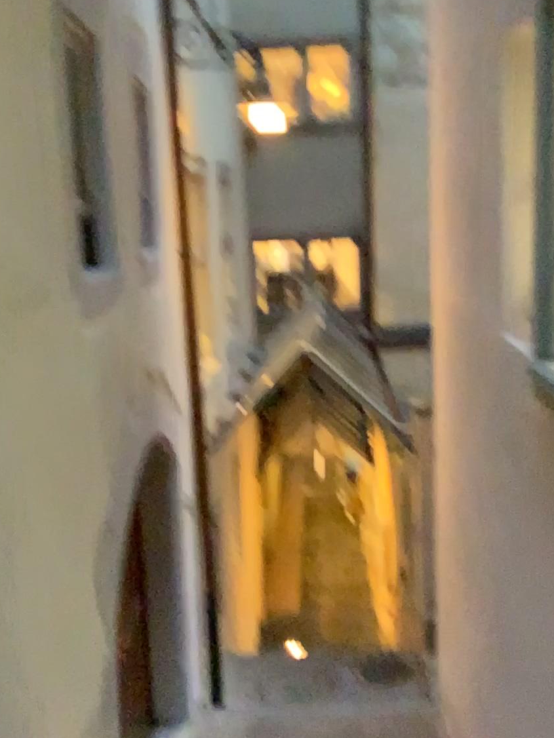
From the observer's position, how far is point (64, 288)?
374cm

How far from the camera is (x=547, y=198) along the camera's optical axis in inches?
140

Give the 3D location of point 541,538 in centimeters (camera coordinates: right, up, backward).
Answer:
(90, -58, -348)

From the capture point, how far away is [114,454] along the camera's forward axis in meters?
4.63

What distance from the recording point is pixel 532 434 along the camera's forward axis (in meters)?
3.56

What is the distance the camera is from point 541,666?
3.53m

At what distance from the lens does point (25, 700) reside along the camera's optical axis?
2.92m

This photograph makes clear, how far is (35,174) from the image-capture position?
334 cm

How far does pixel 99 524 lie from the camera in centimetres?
424

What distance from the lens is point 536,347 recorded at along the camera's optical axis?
3.59m
